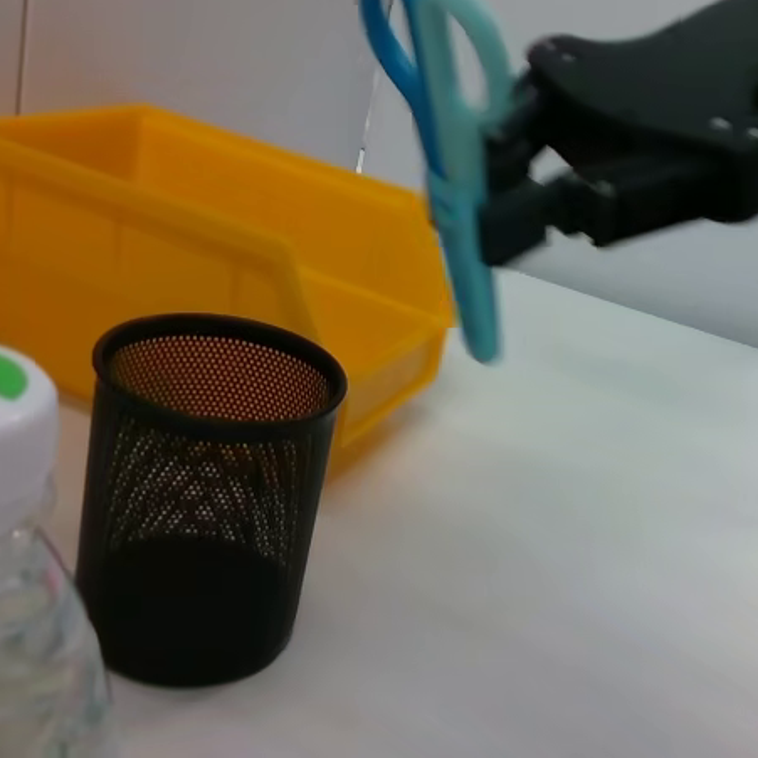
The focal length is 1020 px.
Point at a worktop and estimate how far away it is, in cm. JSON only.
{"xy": [684, 542], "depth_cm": 51.7}
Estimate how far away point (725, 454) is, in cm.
62.6
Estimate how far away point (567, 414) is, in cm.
62.9
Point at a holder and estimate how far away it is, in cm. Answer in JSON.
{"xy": [204, 506], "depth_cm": 32.4}
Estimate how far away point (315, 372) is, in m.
0.37
